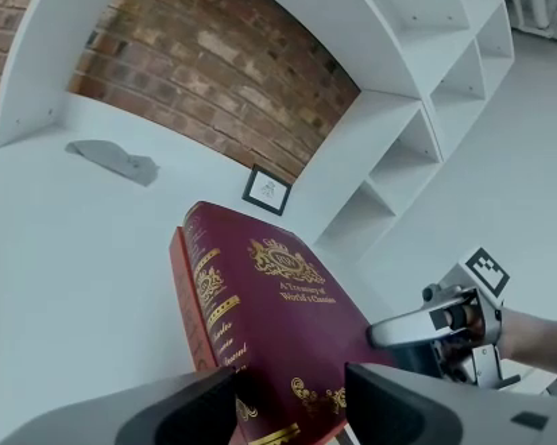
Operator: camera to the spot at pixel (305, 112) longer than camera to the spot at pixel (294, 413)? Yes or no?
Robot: yes
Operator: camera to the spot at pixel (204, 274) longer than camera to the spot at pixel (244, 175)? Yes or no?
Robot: no
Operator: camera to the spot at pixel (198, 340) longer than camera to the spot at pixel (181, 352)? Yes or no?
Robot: no
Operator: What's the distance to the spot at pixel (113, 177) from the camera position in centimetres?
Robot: about 31.1 centimeters
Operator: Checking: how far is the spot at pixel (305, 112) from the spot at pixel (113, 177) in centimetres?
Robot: about 58.7 centimeters
